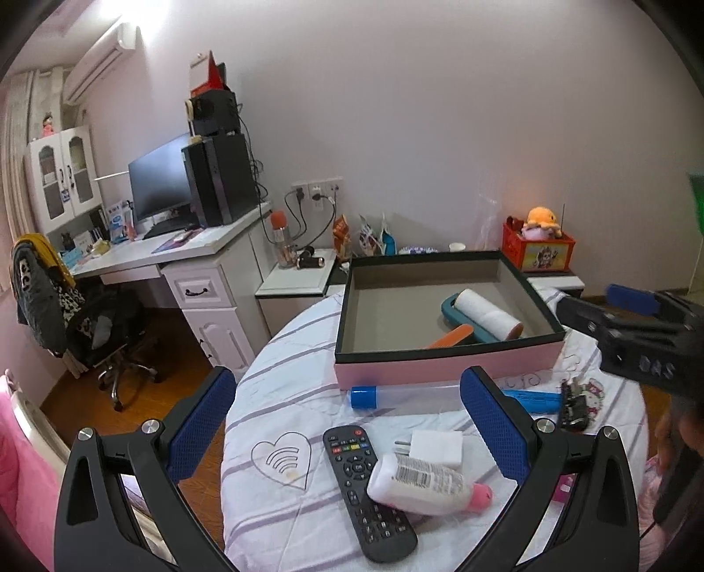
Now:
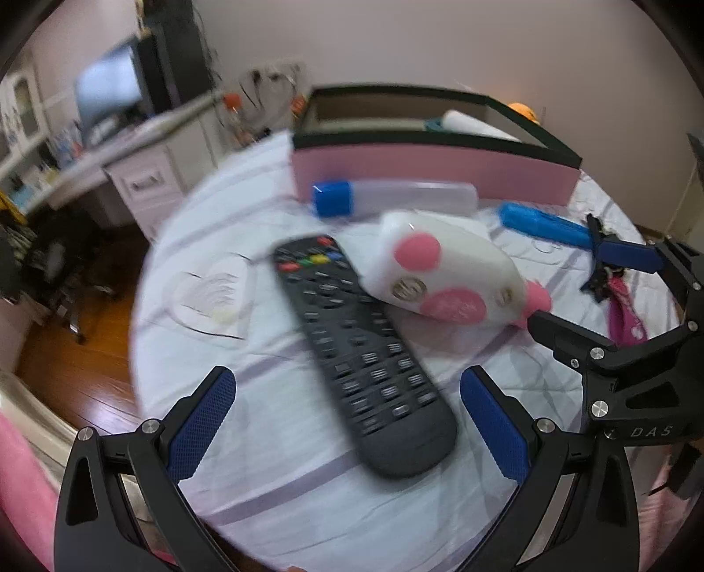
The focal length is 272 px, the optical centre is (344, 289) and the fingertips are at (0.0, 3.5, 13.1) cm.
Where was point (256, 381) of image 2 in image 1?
[312, 512]
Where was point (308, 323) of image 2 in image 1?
[345, 487]
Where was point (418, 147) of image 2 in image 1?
[427, 361]
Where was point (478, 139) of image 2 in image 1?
[472, 348]
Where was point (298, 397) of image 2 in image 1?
[336, 523]
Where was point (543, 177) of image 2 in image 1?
[529, 356]
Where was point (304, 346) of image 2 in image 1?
[341, 497]
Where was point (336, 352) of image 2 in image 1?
[359, 503]
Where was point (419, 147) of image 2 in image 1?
[427, 361]
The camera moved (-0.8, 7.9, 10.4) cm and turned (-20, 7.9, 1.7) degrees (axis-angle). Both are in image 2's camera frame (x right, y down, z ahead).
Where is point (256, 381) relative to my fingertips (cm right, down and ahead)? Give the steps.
Match in image 1: (312, 512)
Lens distortion: large, but it has little effect on this depth
Corrected for the turn = (312, 512) rotated by (20, -7.9, -1.7) degrees = (287, 388)
Parallax in x = 287 - 256 = 31 px
Pixels from centre = 287 - 344 = -57 px
Depth = (focal length · move right - pixels from centre · move ahead) / parallax = (272 · (-0.8) - (-57) · 10.4) / 31 = (-217.6 - (-592.8)) / 31 = 375.2 / 31 = 12.1 cm
Right of the camera ≈ -4.3 cm
Down from the camera ≈ 4.4 cm
Offset = (right, down, depth) - fingertips = (-4.3, 4.4, 12.1) - (0.0, 3.5, 13.1) = (-4.3, 0.9, -1.0) cm
Is that point where the fingertips would close? maybe
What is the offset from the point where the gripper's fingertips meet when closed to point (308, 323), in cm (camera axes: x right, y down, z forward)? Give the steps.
Match in image 1: (345, 487)
Lens distortion: too large to triangulate
Estimated depth ≈ 12.3 cm
Right of the camera = (x - centre x) · depth / focal length = (308 - 344) · 12.3 / 272 = -1.6 cm
Down from the camera = (y - centre y) · depth / focal length = (323 - 289) · 12.3 / 272 = 1.5 cm
Offset = (right, down, depth) - fingertips = (-1.6, 1.5, 12.3) - (0.0, 3.5, 13.1) = (-1.6, -2.0, -0.8) cm
Is that point where the fingertips would close? no
